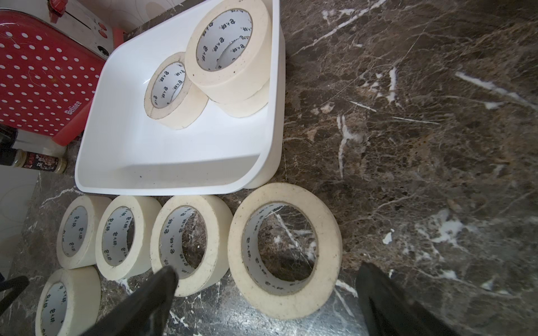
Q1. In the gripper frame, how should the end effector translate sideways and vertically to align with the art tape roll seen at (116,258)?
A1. 9.4 in left / 6.5 in down

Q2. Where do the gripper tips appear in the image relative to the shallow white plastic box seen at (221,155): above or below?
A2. below

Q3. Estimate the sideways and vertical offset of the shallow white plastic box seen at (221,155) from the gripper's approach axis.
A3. 2.8 in left / 0.9 in down

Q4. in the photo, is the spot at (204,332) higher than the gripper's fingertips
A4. no

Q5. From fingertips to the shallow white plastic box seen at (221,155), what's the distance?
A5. 8.2 in

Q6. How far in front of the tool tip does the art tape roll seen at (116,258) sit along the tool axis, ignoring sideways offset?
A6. 5.5 in

